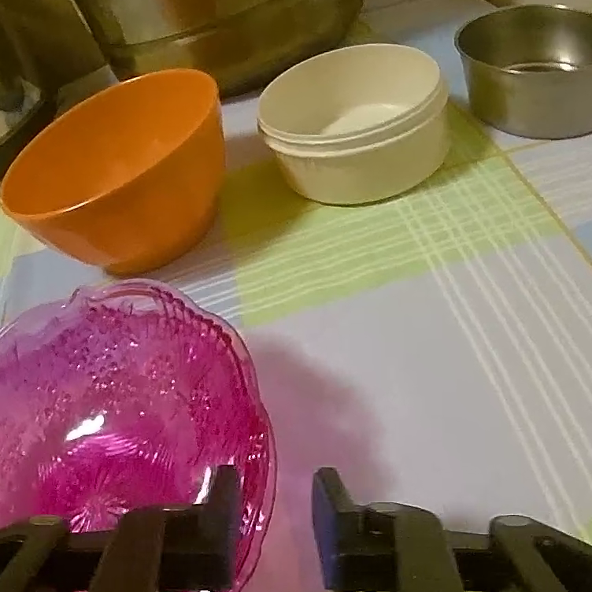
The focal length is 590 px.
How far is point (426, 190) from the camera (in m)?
0.327
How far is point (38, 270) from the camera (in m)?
0.415
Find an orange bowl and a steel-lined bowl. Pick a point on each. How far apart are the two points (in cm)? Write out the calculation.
Orange bowl: pixel (145, 178), depth: about 28.8 cm
Steel-lined bowl: pixel (512, 57), depth: about 36.3 cm
Offset across the image: about 26.9 cm
Depth offset = 36.3 - 28.8 = 7.5 cm
Total distance = sqrt(offset across the image^2 + depth offset^2) = sqrt(26.9^2 + 7.5^2) = 27.9 cm
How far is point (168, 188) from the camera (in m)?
0.303
